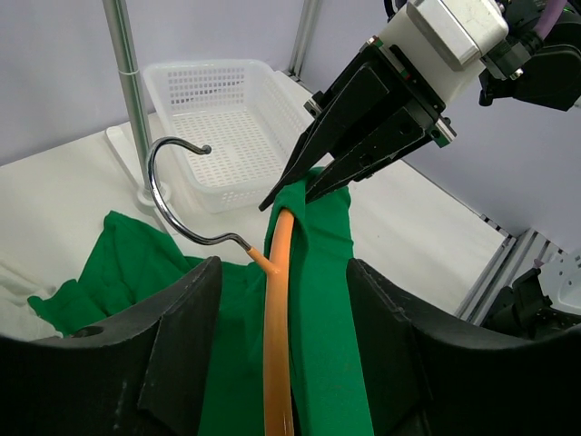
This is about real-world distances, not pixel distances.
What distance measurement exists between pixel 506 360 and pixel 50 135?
2.477 feet

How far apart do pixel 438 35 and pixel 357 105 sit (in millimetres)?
59

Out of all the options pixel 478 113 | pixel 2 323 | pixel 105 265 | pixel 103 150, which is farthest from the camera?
pixel 478 113

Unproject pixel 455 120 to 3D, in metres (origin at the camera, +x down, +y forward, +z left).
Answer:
(-0.229, 0.796, -0.370)

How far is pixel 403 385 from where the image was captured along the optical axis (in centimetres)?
8.0

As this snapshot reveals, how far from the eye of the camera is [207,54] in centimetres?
76.2

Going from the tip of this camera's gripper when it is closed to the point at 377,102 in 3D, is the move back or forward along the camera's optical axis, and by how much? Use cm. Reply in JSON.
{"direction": "forward", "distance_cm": 6.1}

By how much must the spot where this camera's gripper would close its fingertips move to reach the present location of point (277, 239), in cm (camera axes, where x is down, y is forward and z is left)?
(-1.0, 4.1, 0.6)

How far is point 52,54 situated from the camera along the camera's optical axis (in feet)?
1.77

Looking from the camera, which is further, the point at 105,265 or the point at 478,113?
the point at 478,113

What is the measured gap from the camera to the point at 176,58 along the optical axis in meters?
0.71

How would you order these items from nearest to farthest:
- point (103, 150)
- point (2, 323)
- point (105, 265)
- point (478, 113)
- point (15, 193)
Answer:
1. point (2, 323)
2. point (105, 265)
3. point (15, 193)
4. point (103, 150)
5. point (478, 113)

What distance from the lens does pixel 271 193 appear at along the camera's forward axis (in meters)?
0.26

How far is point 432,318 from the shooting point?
8.4 cm

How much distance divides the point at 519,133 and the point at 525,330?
417mm

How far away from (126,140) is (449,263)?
664mm

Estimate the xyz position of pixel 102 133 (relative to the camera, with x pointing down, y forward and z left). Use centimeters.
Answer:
(-17.1, 68.2, 36.9)

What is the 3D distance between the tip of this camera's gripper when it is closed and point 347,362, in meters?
0.10

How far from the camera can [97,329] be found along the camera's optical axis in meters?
0.07

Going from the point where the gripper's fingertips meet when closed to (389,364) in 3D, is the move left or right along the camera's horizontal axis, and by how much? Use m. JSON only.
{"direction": "right", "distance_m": 0.027}

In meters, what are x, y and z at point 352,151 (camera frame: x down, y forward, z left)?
(-0.046, 0.231, -0.040)

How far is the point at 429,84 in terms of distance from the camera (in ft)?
0.68

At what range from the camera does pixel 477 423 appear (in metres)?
0.06

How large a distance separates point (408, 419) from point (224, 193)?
0.47m

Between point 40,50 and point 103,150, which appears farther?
point 103,150

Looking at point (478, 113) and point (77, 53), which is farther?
point (478, 113)

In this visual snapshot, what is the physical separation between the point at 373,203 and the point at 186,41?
1.638 ft
